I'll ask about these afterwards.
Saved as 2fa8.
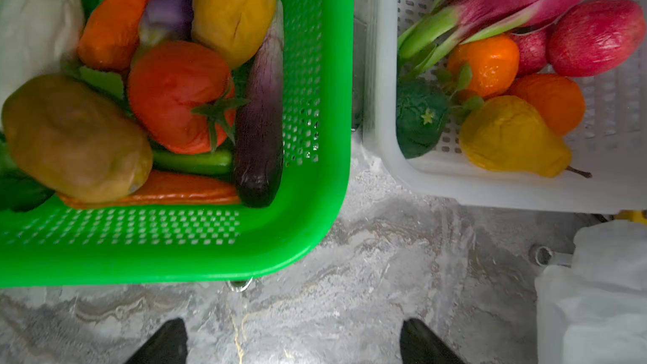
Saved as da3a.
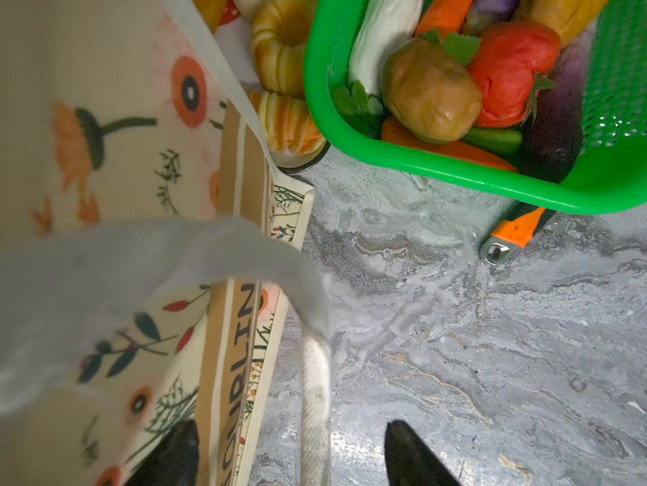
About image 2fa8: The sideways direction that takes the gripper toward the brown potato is left.
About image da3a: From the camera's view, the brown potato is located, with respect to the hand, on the right.
